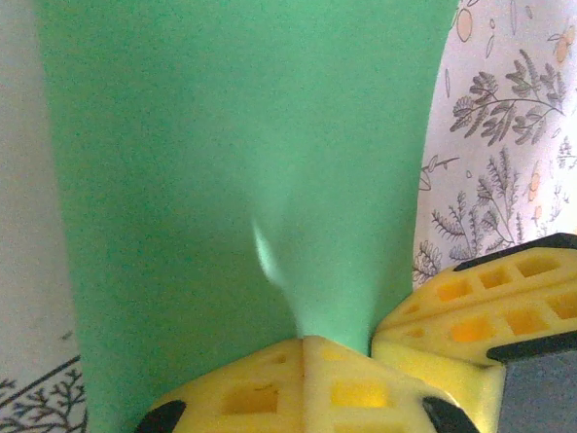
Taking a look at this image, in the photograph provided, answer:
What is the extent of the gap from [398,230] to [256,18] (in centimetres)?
7.0

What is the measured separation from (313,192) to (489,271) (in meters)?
0.07

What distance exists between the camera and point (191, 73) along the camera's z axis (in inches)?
2.53

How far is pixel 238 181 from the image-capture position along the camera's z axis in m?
0.07

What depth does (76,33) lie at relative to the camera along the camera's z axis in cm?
5.3

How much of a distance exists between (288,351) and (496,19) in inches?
4.99

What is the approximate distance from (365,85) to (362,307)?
0.06 m

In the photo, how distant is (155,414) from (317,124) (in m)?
0.06

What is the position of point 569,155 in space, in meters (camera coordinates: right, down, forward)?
(0.155, -0.034, 0.204)

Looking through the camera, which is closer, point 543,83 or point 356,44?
point 356,44

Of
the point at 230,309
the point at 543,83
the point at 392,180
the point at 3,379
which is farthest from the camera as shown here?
the point at 543,83

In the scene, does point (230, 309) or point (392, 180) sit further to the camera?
point (392, 180)

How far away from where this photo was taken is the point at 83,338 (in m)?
0.06

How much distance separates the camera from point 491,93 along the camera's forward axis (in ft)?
0.44

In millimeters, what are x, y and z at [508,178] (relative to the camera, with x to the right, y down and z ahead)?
(93, -16, 157)

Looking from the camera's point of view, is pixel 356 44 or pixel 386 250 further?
pixel 386 250

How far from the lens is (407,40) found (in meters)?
0.10

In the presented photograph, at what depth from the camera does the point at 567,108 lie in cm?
18.7

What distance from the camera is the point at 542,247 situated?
0.372 ft

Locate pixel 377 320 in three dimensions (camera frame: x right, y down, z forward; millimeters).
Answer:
(27, 31, 114)

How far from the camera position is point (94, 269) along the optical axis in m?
0.06

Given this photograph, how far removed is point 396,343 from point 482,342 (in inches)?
0.88

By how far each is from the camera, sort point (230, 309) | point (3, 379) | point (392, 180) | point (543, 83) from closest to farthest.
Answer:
point (3, 379) → point (230, 309) → point (392, 180) → point (543, 83)
